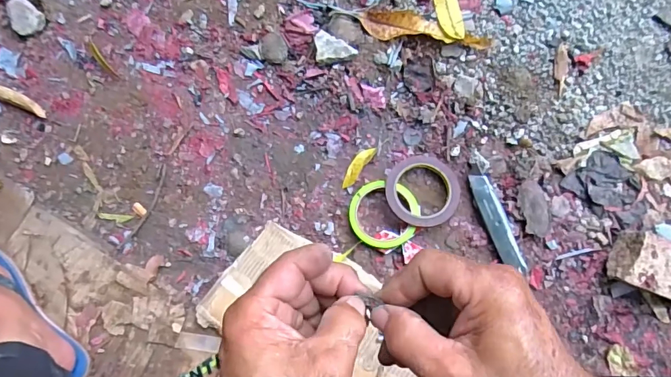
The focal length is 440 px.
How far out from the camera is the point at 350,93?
2.204ft

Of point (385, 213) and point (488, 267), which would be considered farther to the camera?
point (385, 213)

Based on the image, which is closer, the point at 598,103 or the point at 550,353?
the point at 550,353

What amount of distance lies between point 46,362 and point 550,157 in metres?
0.70

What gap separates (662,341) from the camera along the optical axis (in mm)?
608

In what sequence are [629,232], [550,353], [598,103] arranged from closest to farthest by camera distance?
[550,353], [629,232], [598,103]

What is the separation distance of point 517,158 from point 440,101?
0.461 feet

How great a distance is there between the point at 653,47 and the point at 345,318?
0.72m

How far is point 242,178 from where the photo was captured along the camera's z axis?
0.66 m

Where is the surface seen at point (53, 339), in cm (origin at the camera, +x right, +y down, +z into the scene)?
(-36.6, 19.5, 57.3)

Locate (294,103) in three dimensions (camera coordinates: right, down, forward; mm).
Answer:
(-62, -131, 680)

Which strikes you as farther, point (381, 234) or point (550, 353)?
point (381, 234)

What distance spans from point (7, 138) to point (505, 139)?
763 millimetres

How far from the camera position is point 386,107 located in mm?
673

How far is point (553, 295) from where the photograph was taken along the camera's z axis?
2.032 ft

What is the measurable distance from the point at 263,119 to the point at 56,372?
0.41 meters

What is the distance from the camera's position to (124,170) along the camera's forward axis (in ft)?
2.20

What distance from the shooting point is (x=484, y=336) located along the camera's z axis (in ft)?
0.70

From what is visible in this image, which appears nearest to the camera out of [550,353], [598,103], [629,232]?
[550,353]

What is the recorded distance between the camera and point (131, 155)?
0.67 m

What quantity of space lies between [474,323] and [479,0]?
0.63m

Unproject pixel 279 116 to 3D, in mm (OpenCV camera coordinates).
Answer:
(-86, -110, 678)

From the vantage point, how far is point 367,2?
703 millimetres
